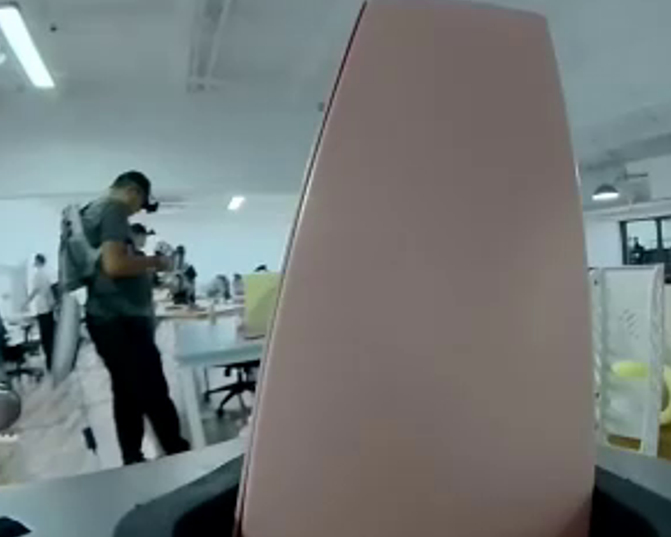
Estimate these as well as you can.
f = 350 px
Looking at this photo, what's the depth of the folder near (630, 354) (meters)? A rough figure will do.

Its depth is about 0.34 m.

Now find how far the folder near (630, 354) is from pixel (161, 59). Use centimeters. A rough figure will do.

Roughly 457 cm in a straight line.

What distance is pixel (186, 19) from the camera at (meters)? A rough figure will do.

I'd say 2.64 m.

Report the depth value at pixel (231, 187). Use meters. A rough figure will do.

The camera is 4.38 m from pixel (231, 187).

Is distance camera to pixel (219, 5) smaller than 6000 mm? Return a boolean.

true

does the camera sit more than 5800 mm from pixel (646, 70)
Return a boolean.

false

